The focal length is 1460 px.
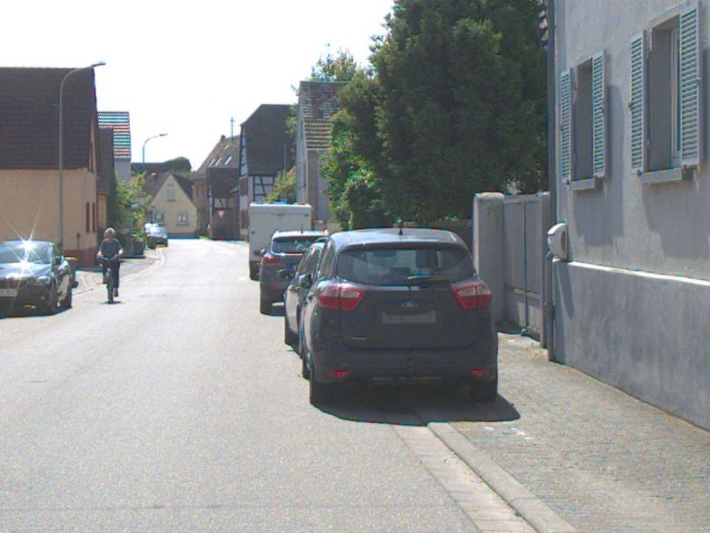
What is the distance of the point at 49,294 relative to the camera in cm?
3084

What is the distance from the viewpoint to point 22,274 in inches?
1199

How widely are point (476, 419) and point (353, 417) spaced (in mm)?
1079

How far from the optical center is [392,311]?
13.4 meters

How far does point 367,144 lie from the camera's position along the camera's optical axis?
28.0 meters

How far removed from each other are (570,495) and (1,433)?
4.65 meters

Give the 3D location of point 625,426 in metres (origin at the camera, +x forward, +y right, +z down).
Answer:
(11.50, 2.10, 1.18)

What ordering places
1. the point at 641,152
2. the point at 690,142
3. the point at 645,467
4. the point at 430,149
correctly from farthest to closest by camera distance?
the point at 430,149 > the point at 641,152 > the point at 690,142 > the point at 645,467

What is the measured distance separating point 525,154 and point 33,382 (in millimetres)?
12860

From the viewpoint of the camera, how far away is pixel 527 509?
8.55 meters

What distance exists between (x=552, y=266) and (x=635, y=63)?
4.31 m

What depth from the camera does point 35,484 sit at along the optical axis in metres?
8.84

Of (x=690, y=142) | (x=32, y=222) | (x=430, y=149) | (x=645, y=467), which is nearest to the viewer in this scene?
(x=645, y=467)

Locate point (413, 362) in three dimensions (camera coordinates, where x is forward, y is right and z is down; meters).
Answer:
(13.31, 0.53, 0.83)

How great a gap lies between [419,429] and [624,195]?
345cm

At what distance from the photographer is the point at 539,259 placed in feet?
67.3

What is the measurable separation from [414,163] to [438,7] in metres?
2.80

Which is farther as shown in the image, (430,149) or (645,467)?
(430,149)

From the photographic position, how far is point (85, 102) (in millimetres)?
68038

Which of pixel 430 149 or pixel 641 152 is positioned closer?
pixel 641 152

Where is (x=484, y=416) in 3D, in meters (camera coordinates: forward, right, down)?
(12.99, 1.13, 1.25)

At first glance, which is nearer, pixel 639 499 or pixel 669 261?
pixel 639 499

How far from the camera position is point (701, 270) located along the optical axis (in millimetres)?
11635
